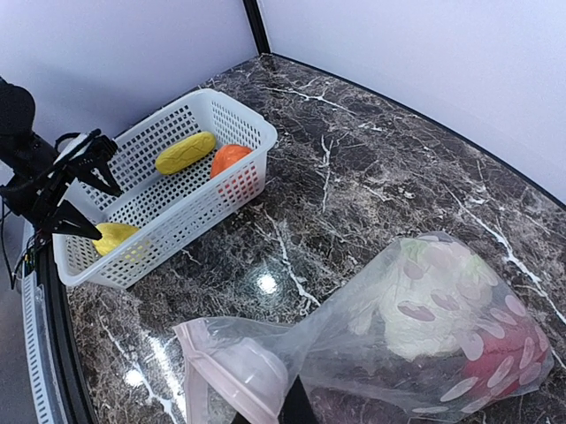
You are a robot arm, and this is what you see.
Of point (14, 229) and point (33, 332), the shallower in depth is point (33, 332).
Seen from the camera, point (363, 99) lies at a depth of 56.7 cm.
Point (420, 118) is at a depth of 49.6 cm.
